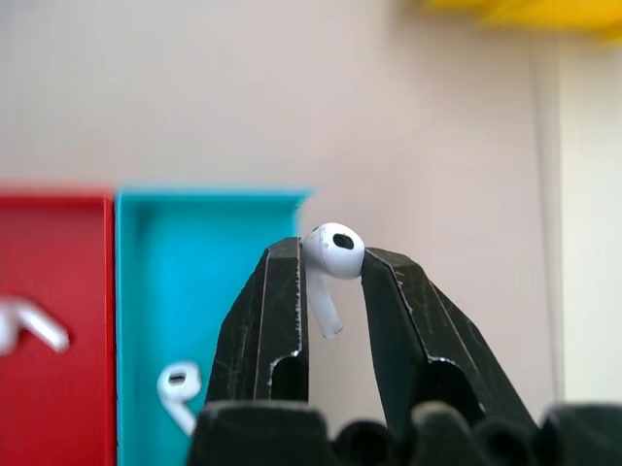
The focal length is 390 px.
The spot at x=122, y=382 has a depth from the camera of 136 mm.
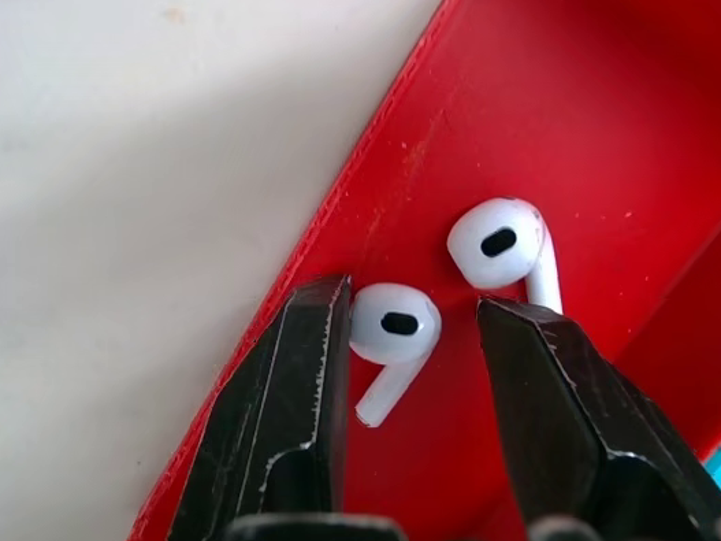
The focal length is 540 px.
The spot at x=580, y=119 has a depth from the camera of 96 mm.
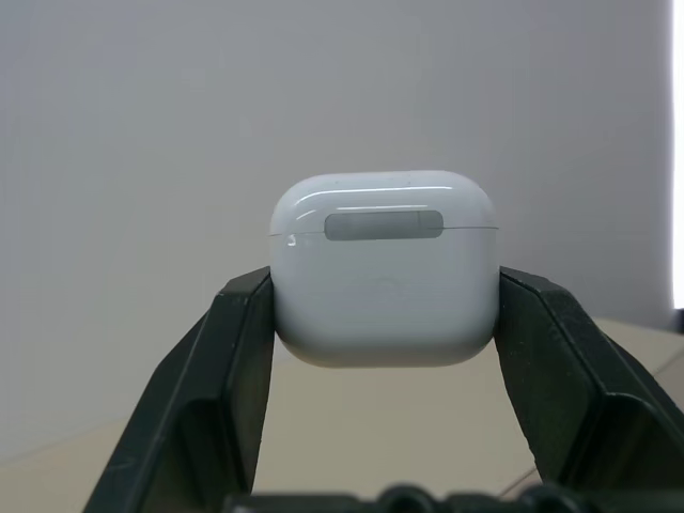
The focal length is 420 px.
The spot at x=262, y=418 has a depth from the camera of 81 mm.
